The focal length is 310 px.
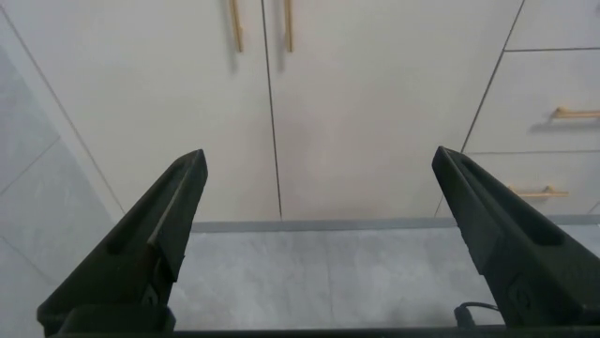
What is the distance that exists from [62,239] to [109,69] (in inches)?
13.32

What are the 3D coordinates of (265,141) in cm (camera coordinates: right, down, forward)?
(-6.7, -6.4, 63.9)

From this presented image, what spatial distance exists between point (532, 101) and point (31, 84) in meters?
0.92

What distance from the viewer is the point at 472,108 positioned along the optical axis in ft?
1.99

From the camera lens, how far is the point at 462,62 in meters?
0.55

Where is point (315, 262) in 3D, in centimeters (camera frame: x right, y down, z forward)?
(4.4, 23.2, 79.6)

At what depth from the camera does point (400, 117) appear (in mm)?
616

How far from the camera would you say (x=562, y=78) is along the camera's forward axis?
57.2 centimetres

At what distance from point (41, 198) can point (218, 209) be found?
0.35 meters

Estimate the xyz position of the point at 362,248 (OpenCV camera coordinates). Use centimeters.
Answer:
(16.8, 20.0, 81.1)

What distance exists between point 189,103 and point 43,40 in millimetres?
243

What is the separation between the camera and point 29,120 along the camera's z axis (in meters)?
0.52

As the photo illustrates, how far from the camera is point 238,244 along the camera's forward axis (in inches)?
32.81

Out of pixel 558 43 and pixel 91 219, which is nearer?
pixel 558 43

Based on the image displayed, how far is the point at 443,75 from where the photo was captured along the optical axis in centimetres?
56.1

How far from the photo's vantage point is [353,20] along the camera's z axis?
495 millimetres

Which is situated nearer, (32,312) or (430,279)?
(32,312)

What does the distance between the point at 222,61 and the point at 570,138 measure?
29.27 inches

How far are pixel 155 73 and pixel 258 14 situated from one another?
0.21 meters

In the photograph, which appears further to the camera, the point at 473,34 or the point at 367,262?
the point at 367,262

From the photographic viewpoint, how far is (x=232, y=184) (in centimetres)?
71.3
